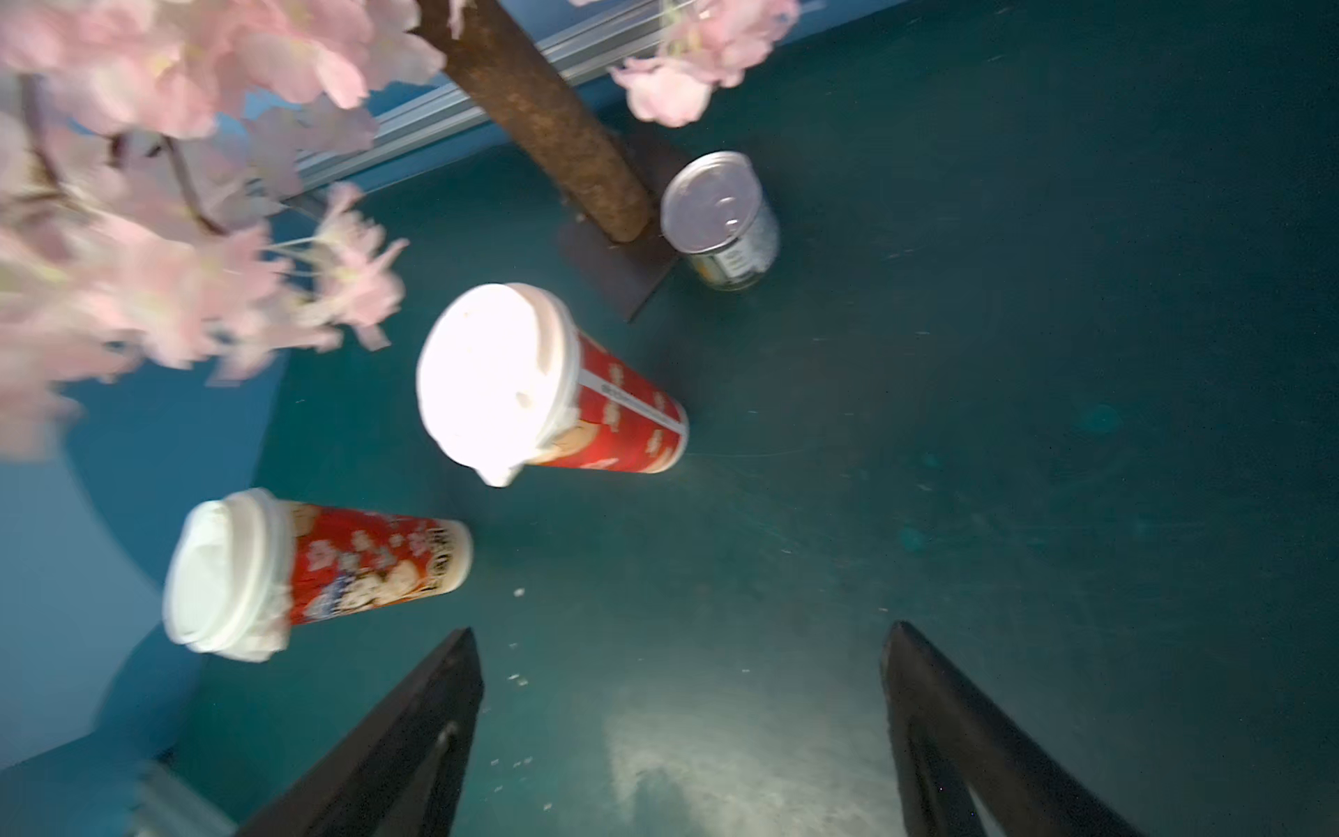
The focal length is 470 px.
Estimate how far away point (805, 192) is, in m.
0.38
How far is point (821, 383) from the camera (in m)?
0.33
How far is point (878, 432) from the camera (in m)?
0.31
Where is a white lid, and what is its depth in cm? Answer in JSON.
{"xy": [499, 358], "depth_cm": 23.9}
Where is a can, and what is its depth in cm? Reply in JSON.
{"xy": [718, 222], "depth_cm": 33.4}
